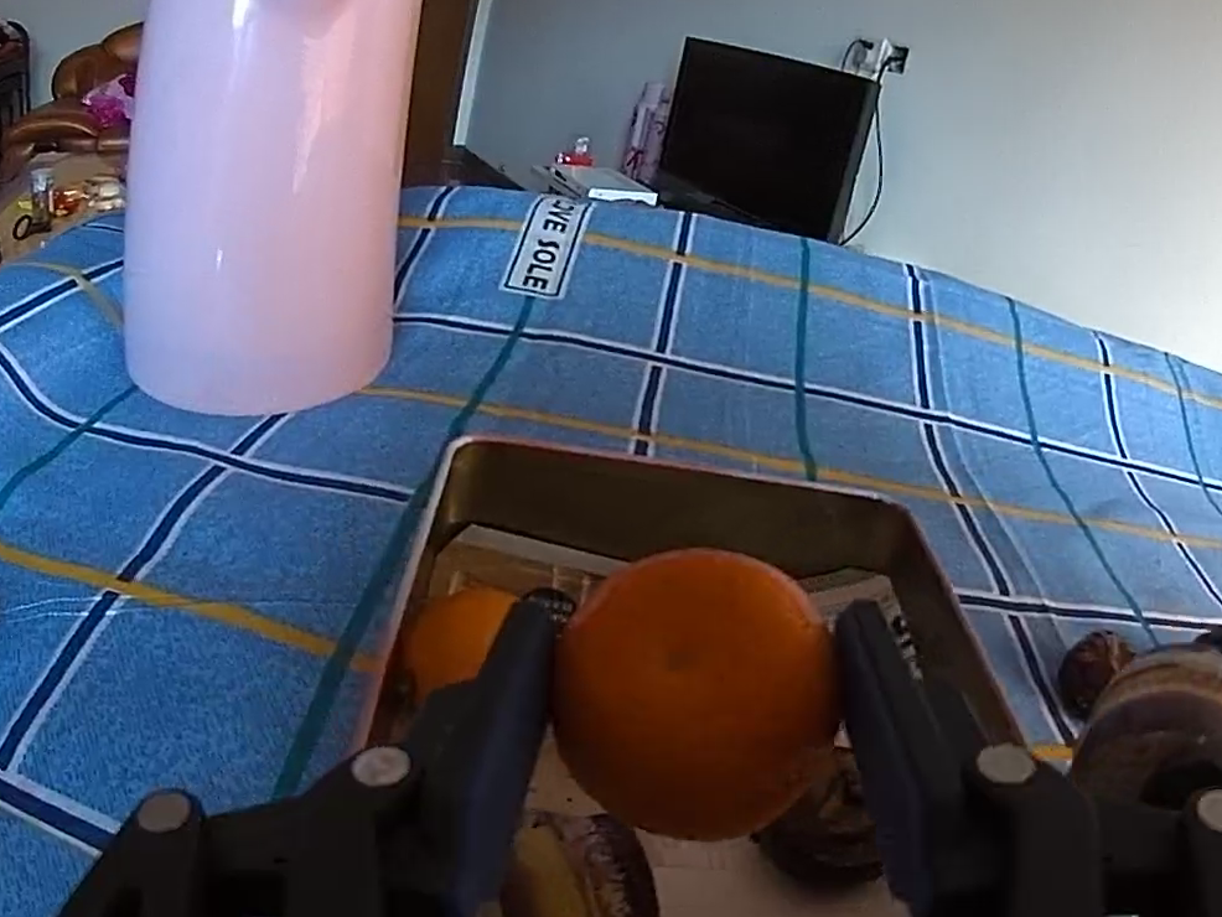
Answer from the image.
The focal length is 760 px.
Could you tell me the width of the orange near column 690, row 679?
4 centimetres
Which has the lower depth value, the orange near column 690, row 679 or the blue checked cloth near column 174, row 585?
the orange
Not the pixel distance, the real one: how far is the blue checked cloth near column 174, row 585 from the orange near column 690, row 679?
18 centimetres
